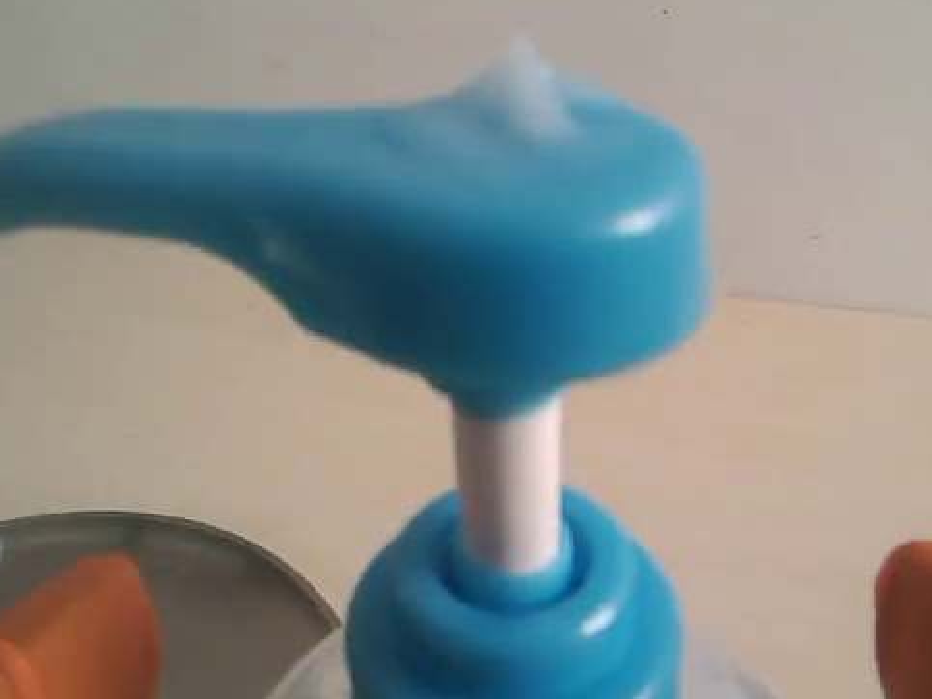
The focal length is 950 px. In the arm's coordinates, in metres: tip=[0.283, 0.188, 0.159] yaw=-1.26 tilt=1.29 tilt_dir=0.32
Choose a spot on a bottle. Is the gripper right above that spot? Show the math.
Bottle: pixel (498, 236)
Where the gripper would land: below the picture
Gap right in the picture ~ -0.001 m
Gap up in the picture ~ -0.023 m (measured parallel to the ground, though from here the point appears above the landing spot)
Picture right, in the arm's axes = (cos(yaw), sin(yaw)) = (cos(-1.26), sin(-1.26)) = (0.306, -0.952)
Picture up, in the arm's axes = (-sin(yaw), cos(yaw)) = (0.952, 0.306)
Move = gap right * picture right + gap up * picture up = -0.001 * (0.306, -0.952) + (-0.023) * (0.952, 0.306) = (-0.022, -0.006) m
Target = tip + move = (0.283, 0.188) + (-0.022, -0.006) = (0.261, 0.182) m
Distance to move = sqrt((-0.022)**2 + (-0.006)**2) = 0.023 m
Lined up (within 0.02 m)? 0.023 >= 0.02, so no
